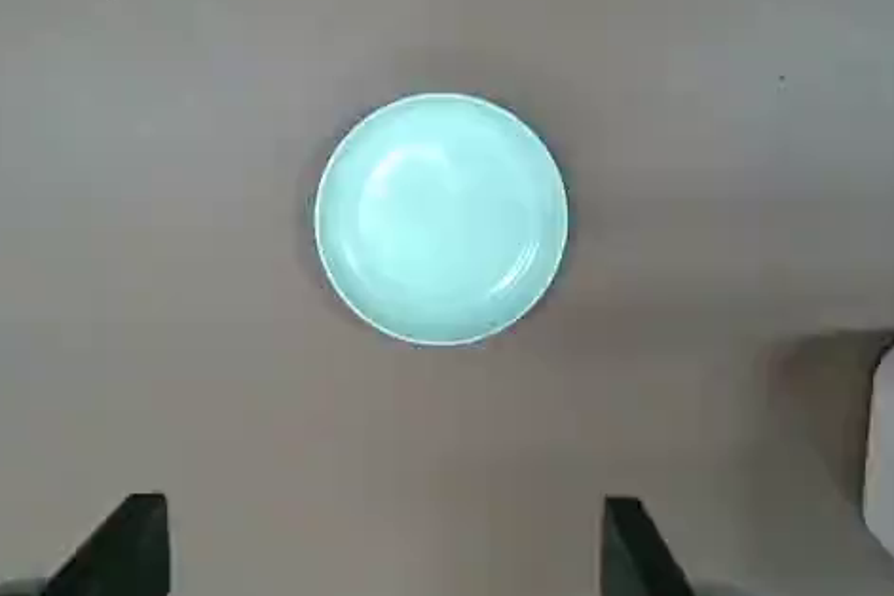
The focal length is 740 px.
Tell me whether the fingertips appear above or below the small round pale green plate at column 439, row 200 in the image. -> In the image, the fingertips are below the small round pale green plate at column 439, row 200.
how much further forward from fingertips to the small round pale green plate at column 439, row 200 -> Along the tool axis, the small round pale green plate at column 439, row 200 sits beyond the tool tip by 44.4 centimetres.
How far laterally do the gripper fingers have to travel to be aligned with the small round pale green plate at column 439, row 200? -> The lateral move that lines the hand up with the small round pale green plate at column 439, row 200 is 0.9 centimetres right.
